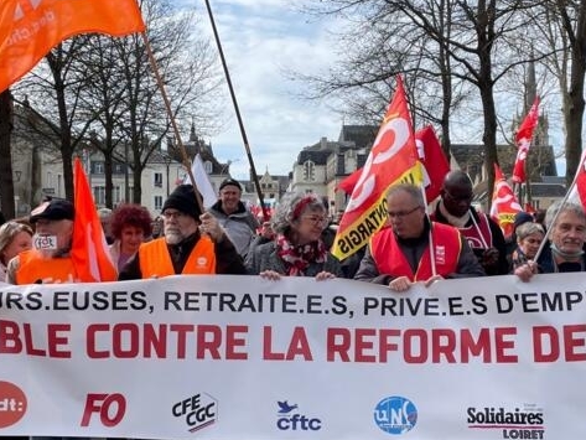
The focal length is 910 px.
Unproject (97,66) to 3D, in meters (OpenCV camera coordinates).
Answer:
(-4.54, -3.55, 21.45)

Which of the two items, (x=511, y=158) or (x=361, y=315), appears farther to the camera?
(x=511, y=158)

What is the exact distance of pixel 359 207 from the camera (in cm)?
552

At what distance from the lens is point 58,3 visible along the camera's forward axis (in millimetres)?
5375

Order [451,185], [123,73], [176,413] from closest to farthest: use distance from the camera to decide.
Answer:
[176,413], [451,185], [123,73]

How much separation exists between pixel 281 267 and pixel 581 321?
177 centimetres

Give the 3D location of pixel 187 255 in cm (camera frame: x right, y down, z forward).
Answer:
(-60, 21, 521)

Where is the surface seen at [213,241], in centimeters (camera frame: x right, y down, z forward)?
(-45, 12, 523)

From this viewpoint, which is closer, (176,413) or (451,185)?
(176,413)

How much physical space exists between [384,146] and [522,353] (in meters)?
1.58

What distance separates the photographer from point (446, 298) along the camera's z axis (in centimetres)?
493

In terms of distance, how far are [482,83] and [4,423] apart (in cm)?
1519

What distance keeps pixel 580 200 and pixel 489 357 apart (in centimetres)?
96

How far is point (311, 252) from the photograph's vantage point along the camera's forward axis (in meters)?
5.50

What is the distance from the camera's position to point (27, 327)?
4952 millimetres

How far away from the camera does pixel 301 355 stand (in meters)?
4.94

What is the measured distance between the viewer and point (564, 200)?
4.93 metres

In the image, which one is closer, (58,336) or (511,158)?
(58,336)

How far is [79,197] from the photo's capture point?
5.58 metres

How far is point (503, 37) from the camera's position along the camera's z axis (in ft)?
58.7

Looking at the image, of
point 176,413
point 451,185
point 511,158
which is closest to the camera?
point 176,413

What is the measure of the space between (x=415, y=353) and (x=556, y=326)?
76 cm

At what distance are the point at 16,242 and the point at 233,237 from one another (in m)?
2.30
